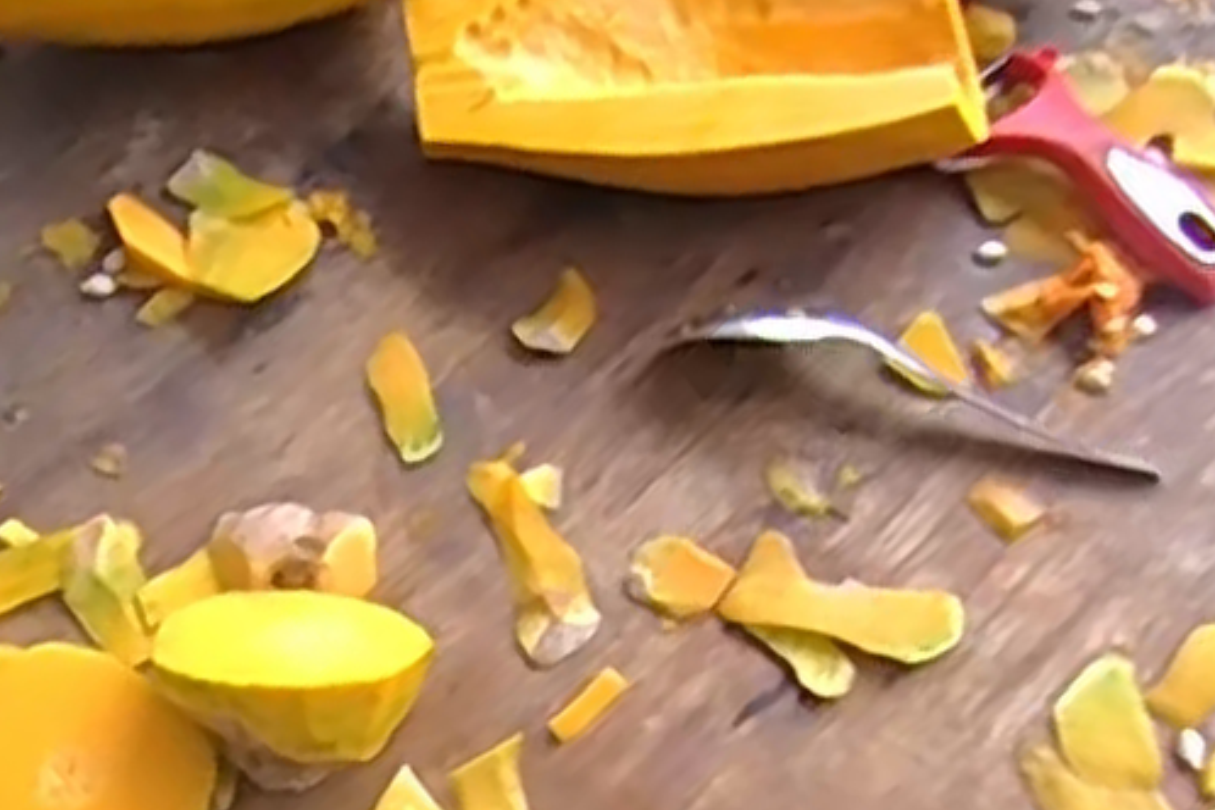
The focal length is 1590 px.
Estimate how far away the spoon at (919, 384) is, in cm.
52.6
